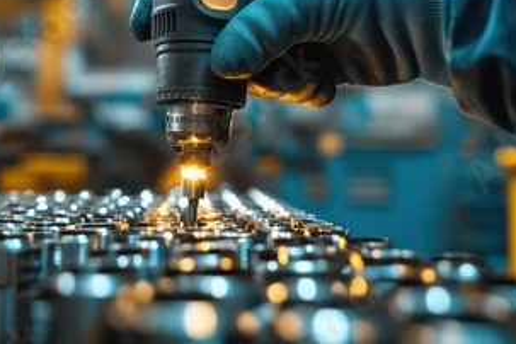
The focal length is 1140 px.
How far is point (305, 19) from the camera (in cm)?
79.4
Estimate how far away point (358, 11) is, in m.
0.80
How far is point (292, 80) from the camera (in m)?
0.88
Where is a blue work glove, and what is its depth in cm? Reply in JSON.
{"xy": [331, 19], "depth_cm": 80.6}
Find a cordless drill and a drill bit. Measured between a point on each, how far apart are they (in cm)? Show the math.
Cordless drill: at (194, 22), depth ≈ 77.3 cm
Drill bit: at (193, 191), depth ≈ 81.5 cm
Offset across the image ≈ 11.8 cm
Depth offset = 81.5 - 77.3 = 4.2 cm
Straight-line distance = √(offset across the image² + depth offset²) = √(11.8² + 4.2²) = 12.5 cm
